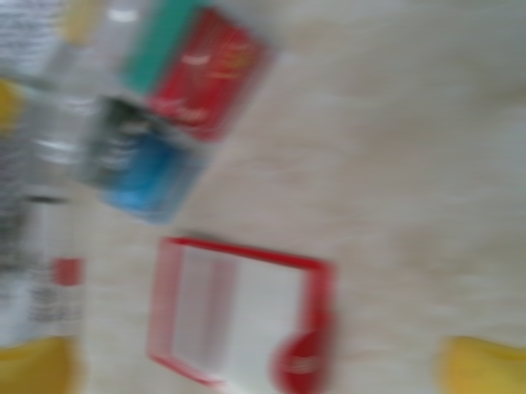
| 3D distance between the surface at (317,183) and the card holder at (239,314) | 107 millimeters |
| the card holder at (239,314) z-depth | 262 millimeters |
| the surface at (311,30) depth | 264 millimeters |
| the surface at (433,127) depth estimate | 194 millimeters |
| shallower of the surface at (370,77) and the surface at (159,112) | the surface at (370,77) |
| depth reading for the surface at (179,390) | 310 millimeters |
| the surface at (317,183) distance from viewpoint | 241 millimeters |
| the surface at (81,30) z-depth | 300 millimeters |
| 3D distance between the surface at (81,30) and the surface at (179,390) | 305 millimeters |
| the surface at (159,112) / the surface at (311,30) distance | 130 millimeters |
